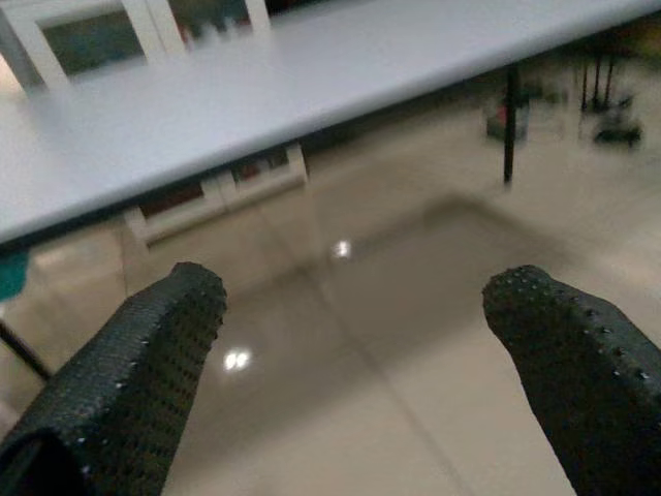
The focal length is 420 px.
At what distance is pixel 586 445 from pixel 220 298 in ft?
0.26

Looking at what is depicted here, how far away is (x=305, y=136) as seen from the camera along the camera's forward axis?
0.44 m

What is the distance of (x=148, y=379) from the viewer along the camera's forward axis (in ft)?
0.21

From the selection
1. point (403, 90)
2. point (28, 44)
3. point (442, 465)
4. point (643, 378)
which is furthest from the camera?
point (28, 44)

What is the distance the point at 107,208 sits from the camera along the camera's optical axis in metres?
0.41

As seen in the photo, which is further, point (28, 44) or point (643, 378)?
point (28, 44)

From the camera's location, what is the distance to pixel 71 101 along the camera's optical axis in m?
0.78

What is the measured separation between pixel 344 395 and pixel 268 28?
800 mm

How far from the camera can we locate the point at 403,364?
2.952ft

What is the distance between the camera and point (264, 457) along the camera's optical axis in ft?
2.67

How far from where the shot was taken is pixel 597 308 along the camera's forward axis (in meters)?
0.07

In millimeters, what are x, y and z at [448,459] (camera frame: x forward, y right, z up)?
(747, 217, -387)

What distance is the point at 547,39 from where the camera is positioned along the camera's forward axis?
1.746ft

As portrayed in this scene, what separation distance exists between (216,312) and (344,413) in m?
0.82

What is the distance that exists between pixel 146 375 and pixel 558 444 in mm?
76

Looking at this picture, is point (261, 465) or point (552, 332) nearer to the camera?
point (552, 332)

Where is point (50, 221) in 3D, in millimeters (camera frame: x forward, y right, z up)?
(397, -266, 22)

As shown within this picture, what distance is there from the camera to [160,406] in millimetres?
69

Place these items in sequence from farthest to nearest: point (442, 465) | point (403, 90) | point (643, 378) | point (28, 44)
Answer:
point (28, 44)
point (442, 465)
point (403, 90)
point (643, 378)

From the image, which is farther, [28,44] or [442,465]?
[28,44]

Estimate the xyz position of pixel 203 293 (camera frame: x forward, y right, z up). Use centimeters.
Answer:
(9.0, -2.7, -1.1)

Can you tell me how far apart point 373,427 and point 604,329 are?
821 mm
